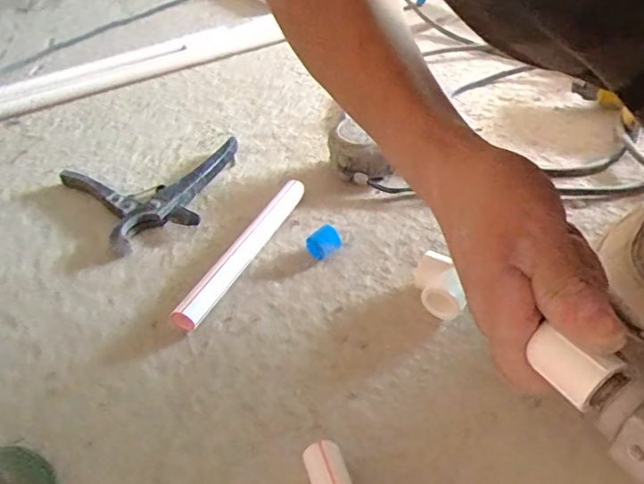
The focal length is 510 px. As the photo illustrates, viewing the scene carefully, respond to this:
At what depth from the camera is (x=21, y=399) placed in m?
0.335

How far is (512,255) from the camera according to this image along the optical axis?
0.788ft

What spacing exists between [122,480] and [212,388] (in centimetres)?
7.3

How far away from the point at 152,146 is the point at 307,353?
0.361 metres

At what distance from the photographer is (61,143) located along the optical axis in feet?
2.021

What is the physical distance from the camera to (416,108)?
292 mm

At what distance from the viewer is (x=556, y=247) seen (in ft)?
0.776

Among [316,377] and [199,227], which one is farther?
[199,227]

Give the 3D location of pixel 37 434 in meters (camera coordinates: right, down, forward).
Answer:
(-0.174, 0.118, 0.314)

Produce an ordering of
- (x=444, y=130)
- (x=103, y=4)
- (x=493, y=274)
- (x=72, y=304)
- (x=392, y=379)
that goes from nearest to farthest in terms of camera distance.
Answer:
(x=493, y=274), (x=444, y=130), (x=392, y=379), (x=72, y=304), (x=103, y=4)

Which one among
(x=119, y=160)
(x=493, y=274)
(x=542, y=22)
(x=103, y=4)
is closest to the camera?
(x=542, y=22)

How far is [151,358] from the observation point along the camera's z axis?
35.5 centimetres

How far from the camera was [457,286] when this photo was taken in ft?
1.174

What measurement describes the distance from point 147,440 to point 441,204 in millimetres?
221

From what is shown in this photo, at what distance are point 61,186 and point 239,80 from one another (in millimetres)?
307

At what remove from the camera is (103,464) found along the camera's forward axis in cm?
29.6

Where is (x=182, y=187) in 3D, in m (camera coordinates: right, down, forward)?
(-0.135, -0.053, 0.495)

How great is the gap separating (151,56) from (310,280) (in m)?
0.541

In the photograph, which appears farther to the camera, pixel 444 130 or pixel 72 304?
pixel 72 304

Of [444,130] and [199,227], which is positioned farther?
[199,227]

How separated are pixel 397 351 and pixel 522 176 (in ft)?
0.504

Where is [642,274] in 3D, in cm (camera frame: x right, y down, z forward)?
(20.8, 2.1, 33.3)

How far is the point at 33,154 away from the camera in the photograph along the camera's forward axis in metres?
0.591
